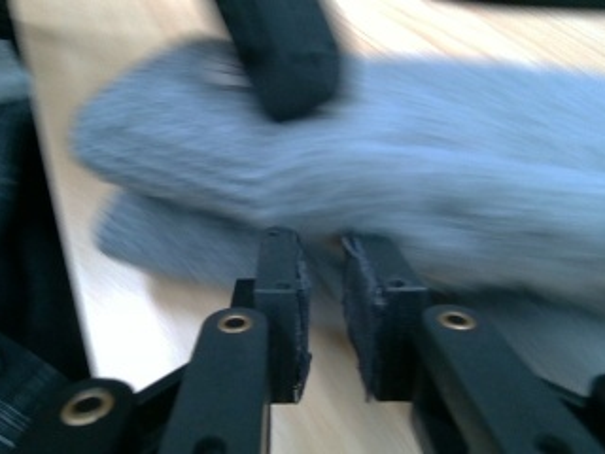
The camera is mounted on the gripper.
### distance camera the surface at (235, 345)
Roughly 6.2 centimeters.

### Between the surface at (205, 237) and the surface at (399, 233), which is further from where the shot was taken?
The surface at (205, 237).

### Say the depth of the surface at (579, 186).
Roughly 10.2 centimeters.

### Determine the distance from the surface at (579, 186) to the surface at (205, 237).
Roughly 10.5 centimeters.

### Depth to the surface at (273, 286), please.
Roughly 7.5 centimeters.

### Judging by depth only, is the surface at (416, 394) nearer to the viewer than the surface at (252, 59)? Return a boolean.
True

